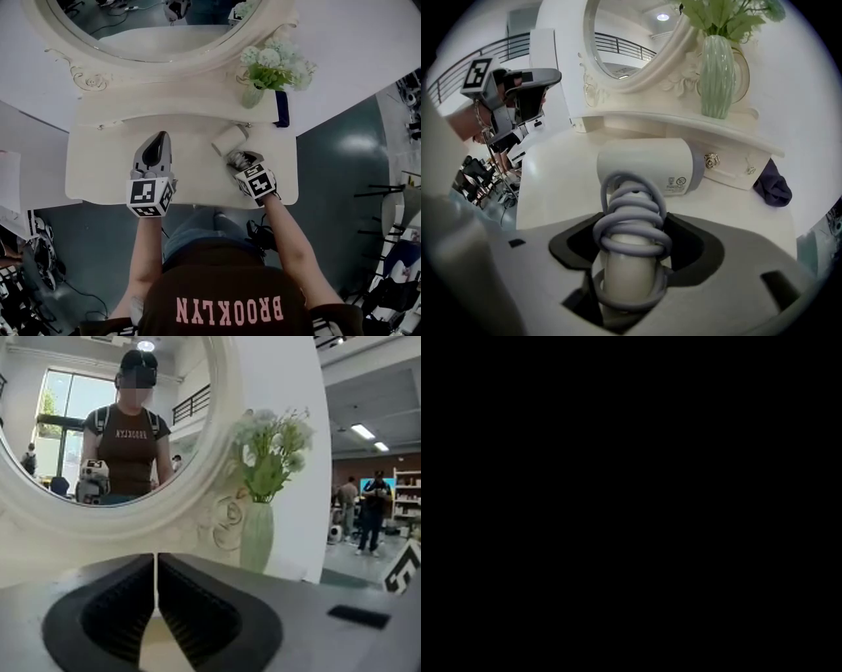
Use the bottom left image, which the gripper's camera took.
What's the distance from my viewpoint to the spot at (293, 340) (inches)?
23.6
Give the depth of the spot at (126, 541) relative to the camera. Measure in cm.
30.3
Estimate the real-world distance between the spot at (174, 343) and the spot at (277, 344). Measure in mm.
410
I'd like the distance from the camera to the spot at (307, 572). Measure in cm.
75.5
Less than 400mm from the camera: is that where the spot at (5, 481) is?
yes
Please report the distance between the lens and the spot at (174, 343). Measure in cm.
32.6
